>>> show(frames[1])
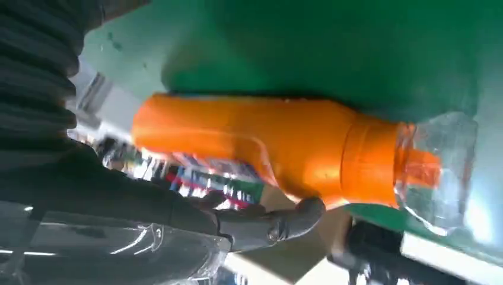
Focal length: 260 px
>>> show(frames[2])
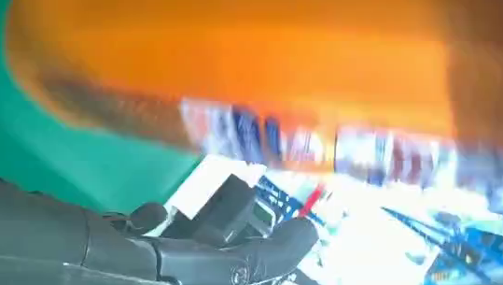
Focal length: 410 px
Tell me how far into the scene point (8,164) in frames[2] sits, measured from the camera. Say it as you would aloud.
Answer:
three hundred seventy-one millimetres
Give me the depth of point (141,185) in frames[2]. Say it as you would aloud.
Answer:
six hundred sixty-nine millimetres
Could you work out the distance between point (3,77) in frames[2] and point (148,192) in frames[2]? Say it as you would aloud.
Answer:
four hundred thirty-three millimetres
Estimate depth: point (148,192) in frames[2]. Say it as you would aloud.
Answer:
seven hundred nineteen millimetres
